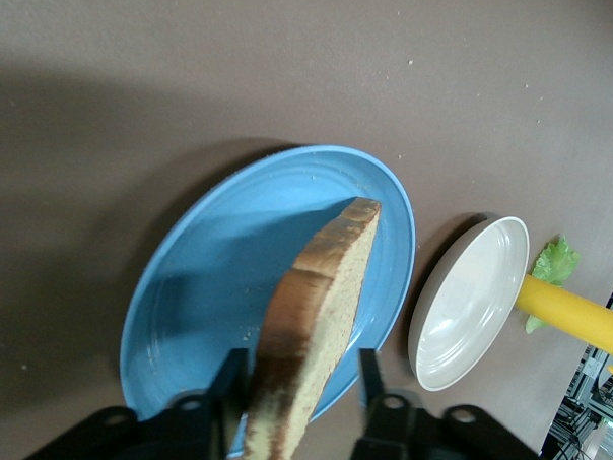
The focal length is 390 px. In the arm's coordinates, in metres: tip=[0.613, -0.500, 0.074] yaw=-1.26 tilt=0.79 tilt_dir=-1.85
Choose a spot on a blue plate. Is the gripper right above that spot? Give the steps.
Blue plate: pixel (212, 247)
Going straight down, the gripper lands at: (222, 287)
Gap right in the picture ≈ -0.002 m
Gap up in the picture ≈ 0.027 m
Picture right, in the arm's axes = (cos(yaw), sin(yaw)) = (cos(-1.26), sin(-1.26)) = (0.306, -0.952)
Picture up, in the arm's axes = (-sin(yaw), cos(yaw)) = (0.952, 0.306)
Move = gap right * picture right + gap up * picture up = -0.002 * (0.306, -0.952) + 0.027 * (0.952, 0.306) = (0.025, 0.010) m
New position = tip + move = (0.613, -0.500) + (0.025, 0.010) = (0.638, -0.490) m
Distance to move = sqrt(0.025^2 + 0.010^2) = 0.027 m
Lined up (within 0.02 m)? 0.027 >= 0.02, so no
